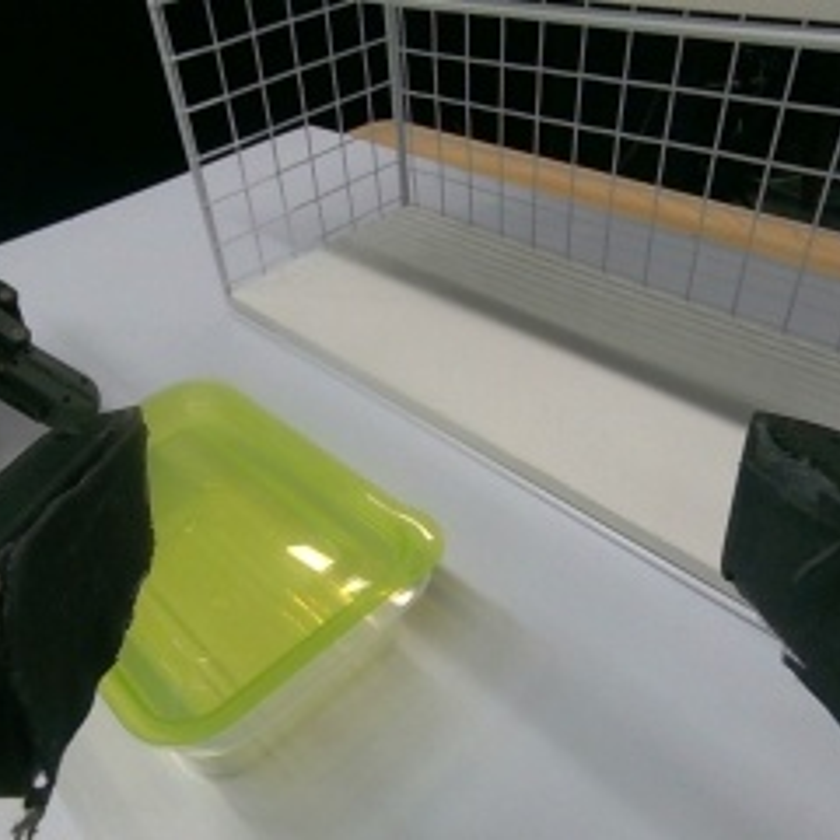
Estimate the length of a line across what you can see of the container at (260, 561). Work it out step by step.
Actual size ≈ 12.1 cm
Edge pixels: (130, 728), (317, 449)
Size in the image = √((317 - 130)² + (728 - 449)²) = 336 px
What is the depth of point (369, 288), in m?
0.45
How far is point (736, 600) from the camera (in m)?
0.27
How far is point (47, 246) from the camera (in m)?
0.58
